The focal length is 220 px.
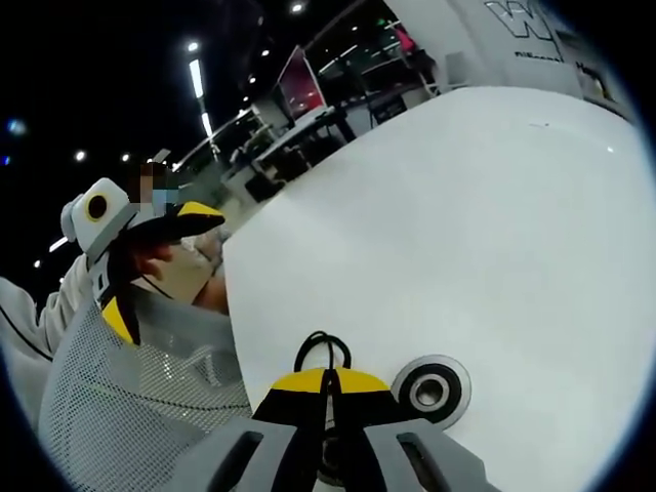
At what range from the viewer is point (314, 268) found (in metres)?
0.23

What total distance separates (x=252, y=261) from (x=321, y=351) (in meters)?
0.21

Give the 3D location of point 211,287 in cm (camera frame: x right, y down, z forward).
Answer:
(-31.3, 7.2, 50.6)

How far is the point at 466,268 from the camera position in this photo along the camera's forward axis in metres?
0.14

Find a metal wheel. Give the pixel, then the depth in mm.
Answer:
(431, 390), 84 mm

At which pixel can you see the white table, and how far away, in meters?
[492, 205], 0.157 meters

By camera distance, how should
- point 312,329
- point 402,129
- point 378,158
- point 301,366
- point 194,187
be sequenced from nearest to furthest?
point 301,366 → point 312,329 → point 378,158 → point 402,129 → point 194,187

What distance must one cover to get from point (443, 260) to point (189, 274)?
0.55m

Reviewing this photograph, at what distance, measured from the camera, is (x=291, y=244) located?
29.3cm

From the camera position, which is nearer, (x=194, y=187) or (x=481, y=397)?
(x=481, y=397)

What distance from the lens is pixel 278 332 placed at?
0.19 m

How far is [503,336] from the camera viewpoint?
0.09 meters

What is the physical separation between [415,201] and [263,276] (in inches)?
8.12

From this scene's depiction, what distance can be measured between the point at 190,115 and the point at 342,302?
446.5cm

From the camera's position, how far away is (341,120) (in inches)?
25.19

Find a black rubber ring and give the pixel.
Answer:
(323, 350)

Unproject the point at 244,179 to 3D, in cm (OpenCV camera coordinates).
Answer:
(-142.4, -132.1, 320.1)

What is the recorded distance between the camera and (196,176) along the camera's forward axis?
3.40 m

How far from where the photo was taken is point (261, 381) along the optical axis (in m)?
0.16

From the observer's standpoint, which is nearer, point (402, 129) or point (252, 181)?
point (402, 129)
